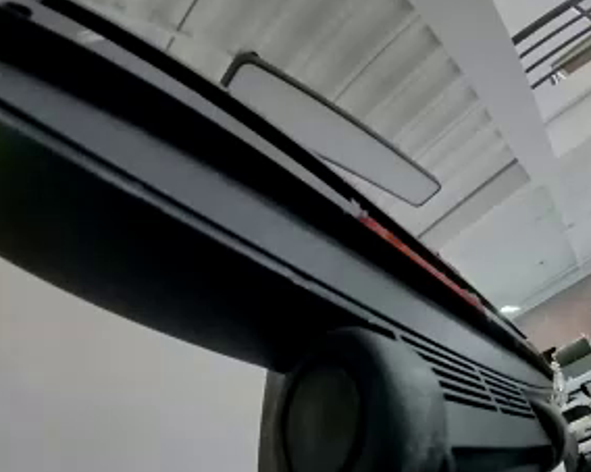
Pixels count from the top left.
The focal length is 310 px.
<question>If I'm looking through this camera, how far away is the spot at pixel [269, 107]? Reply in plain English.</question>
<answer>109 cm or so.</answer>
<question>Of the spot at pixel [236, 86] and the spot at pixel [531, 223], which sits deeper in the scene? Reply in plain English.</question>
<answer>That would be the spot at pixel [531, 223].</answer>
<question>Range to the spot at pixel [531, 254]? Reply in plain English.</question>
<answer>Its depth is about 383 cm.</answer>
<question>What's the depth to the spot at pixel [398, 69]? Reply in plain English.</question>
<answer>Its depth is about 145 cm.</answer>
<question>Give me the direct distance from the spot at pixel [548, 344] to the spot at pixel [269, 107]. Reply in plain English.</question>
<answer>That's roughly 736 cm.</answer>
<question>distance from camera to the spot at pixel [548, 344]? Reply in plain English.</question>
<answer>I'd say 514 cm.</answer>
